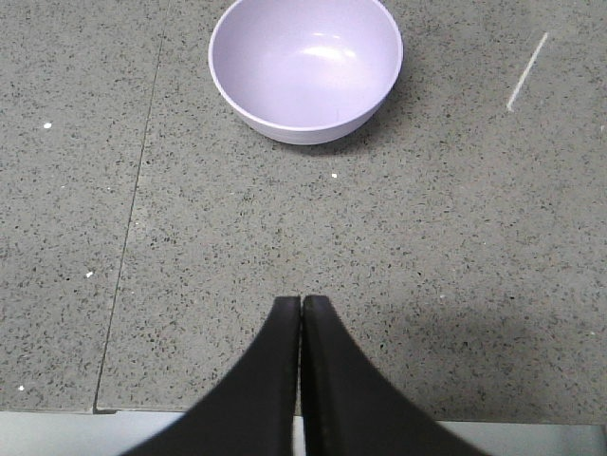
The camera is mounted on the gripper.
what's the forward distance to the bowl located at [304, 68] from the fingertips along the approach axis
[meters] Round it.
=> Roughly 0.29 meters
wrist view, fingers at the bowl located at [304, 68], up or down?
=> Up
